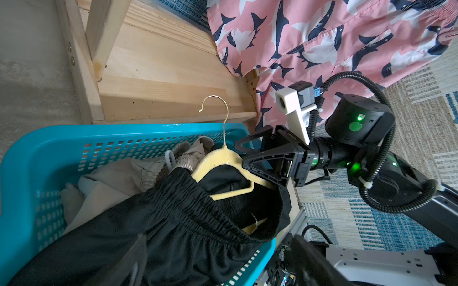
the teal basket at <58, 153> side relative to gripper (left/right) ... left
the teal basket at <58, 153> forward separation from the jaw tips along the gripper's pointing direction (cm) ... 6.4
